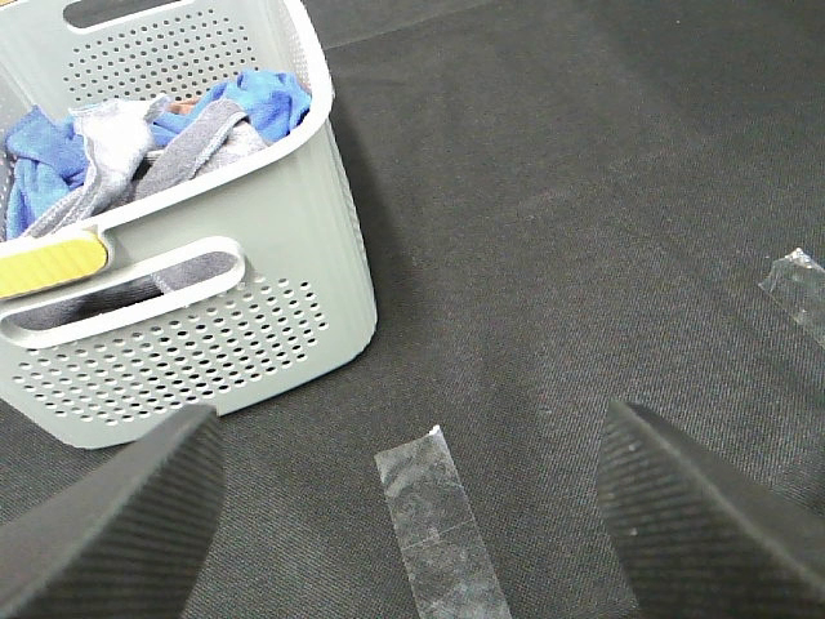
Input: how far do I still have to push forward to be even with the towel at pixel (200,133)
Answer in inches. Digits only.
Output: 12.0
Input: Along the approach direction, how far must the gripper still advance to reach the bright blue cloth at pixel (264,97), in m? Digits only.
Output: 0.426
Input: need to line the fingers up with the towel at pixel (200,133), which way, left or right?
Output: left
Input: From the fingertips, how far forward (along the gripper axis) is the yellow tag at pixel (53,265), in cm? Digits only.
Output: 16.5
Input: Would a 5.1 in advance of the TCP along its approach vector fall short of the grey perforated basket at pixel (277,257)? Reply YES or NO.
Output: YES
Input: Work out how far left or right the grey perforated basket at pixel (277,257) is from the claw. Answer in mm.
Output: 66 left
